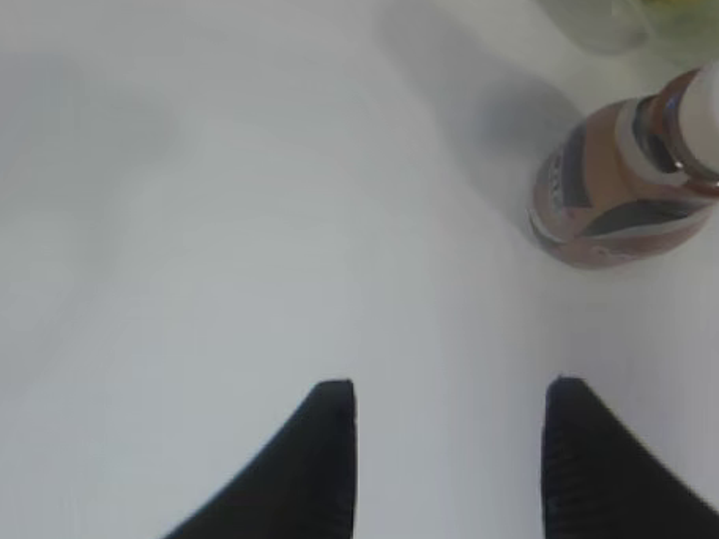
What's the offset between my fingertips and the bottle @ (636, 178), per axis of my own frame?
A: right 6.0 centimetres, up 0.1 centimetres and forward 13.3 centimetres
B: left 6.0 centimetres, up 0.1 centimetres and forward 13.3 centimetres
A
